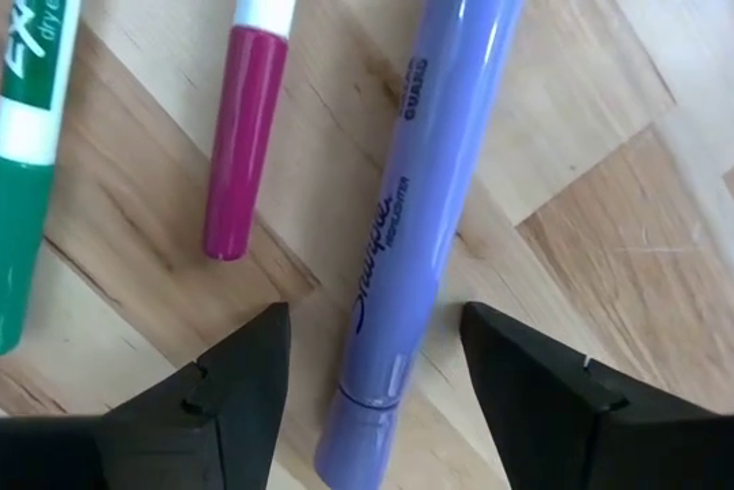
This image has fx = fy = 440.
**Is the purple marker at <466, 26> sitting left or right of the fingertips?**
Right, no doubt.

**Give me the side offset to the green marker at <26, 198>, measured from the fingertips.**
7.2 cm left, more or less.

